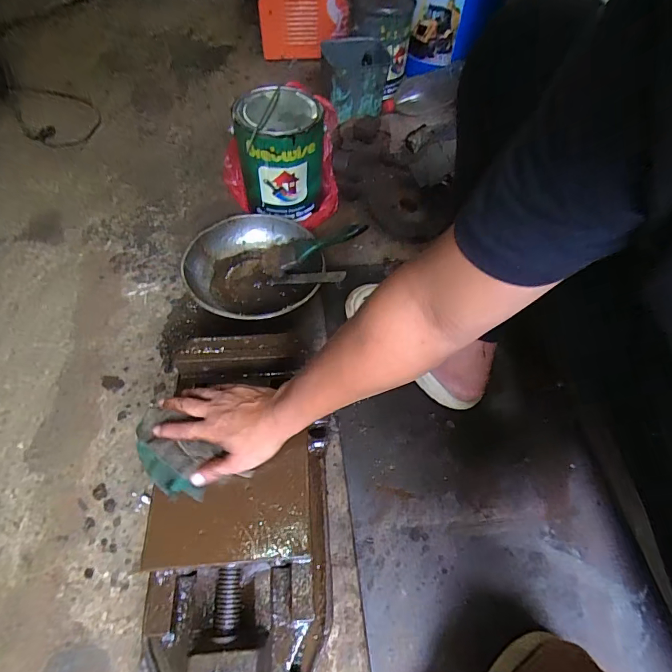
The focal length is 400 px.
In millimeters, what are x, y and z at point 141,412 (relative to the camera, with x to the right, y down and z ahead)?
(-309, 121, 633)

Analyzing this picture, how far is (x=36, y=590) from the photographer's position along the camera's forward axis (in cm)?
50.5

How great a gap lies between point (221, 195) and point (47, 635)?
855mm

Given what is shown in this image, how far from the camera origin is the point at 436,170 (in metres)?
0.852

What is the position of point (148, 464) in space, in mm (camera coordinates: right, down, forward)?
(-218, 150, 463)

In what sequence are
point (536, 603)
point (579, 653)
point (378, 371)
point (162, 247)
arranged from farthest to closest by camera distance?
1. point (162, 247)
2. point (536, 603)
3. point (579, 653)
4. point (378, 371)

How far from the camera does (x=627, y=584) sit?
523 millimetres

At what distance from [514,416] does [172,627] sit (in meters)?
0.554

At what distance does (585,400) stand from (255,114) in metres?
0.789

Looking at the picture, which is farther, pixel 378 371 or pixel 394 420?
pixel 394 420

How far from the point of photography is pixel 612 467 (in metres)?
0.605

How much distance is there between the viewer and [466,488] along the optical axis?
58.1 centimetres

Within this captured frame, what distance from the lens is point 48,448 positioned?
0.601 m

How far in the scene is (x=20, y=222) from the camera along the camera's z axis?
2.988 feet

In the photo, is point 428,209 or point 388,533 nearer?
point 388,533

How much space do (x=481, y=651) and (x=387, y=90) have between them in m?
1.242

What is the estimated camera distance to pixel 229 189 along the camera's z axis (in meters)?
0.959

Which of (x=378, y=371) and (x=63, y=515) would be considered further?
(x=63, y=515)

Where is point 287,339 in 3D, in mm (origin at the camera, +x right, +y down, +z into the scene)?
(-70, 5, 577)

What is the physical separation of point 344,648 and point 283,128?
2.619 feet

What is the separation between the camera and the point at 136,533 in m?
0.541

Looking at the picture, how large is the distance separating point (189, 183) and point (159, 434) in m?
0.712

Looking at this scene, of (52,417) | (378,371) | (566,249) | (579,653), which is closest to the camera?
(566,249)
